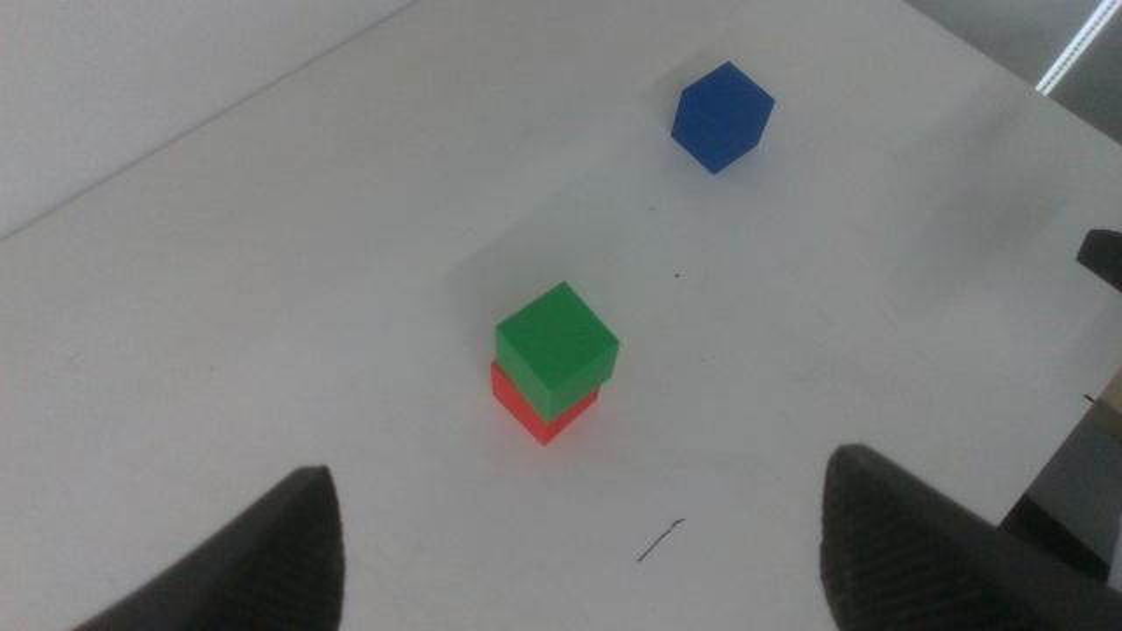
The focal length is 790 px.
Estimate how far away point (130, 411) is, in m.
0.522
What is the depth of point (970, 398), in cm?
54.3
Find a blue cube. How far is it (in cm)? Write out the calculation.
Position in the image: (726, 104)
Endpoints: (689, 150), (753, 82)
Size in pixels = sqrt((753 - 689)^2 + (150 - 82)^2) = 93 px
Actual size ≈ 6.9 cm
Distance = focal length * actual size / size in pixels = 790 * 6.9 / 93 = 58.6 cm
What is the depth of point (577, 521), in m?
0.495
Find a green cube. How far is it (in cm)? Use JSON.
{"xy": [554, 342], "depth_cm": 42.0}
